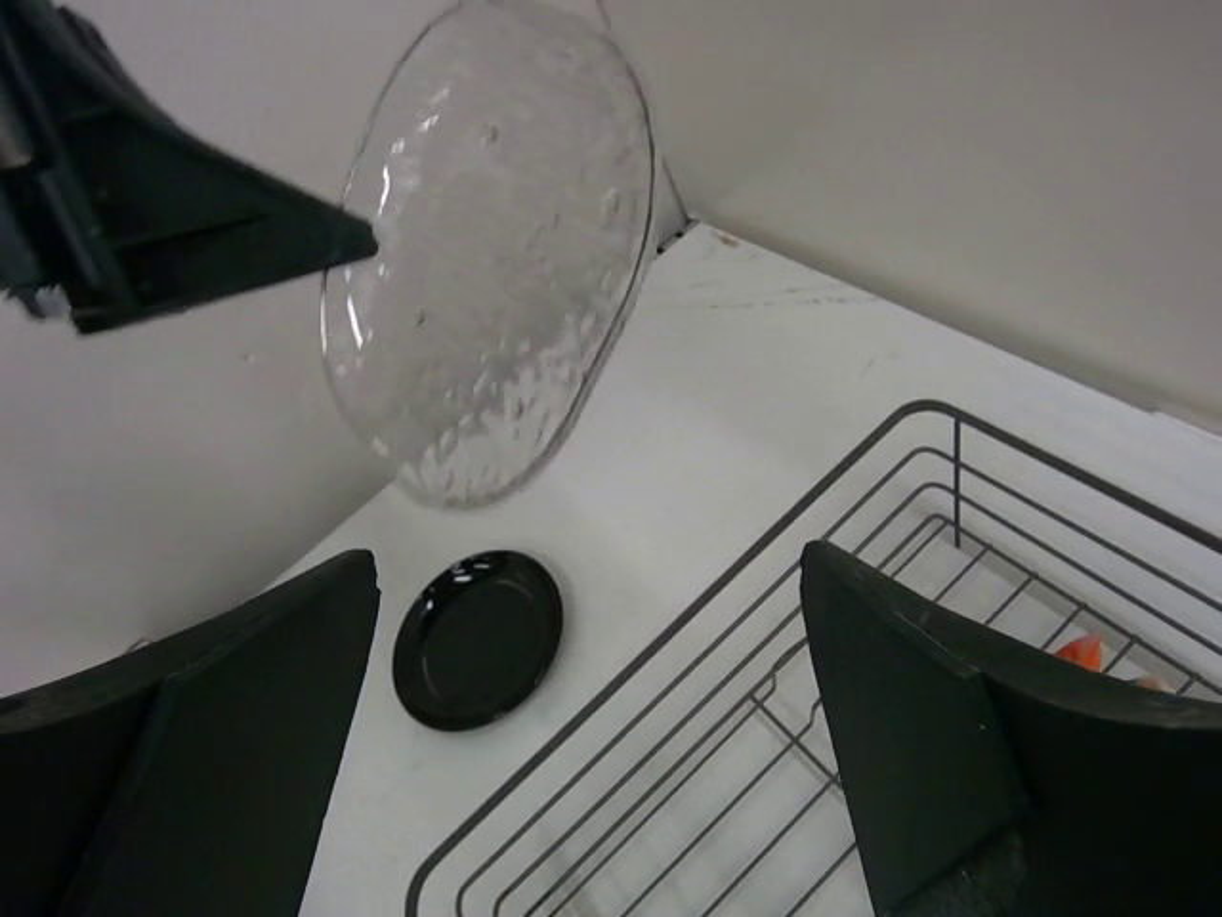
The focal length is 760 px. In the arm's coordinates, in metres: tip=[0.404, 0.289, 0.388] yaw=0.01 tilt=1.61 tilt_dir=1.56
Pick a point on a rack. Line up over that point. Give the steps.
Rack: at (684, 797)
Going straight down, the gripper lands: below the image
Error right in the image ≈ -0.082 m
Error up in the image ≈ 0.077 m
Image right, in the arm's axes = (cos(yaw), sin(yaw)) = (cos(0.01), sin(0.01)) = (1.000, 0.010)
Image up, in the arm's axes = (-sin(yaw), cos(yaw)) = (-0.010, 1.000)
Move = error right * image right + error up * image up = -0.082 * (1.000, 0.010) + 0.077 * (-0.010, 1.000) = (-0.083, 0.076) m
Target = tip + move = (0.404, 0.289) + (-0.083, 0.076) = (0.321, 0.365) m
Length of the move = sqrt((-0.083)^2 + 0.076^2) = 0.113 m
Lined up already (within 0.02 m)? 0.113 >= 0.02, so no
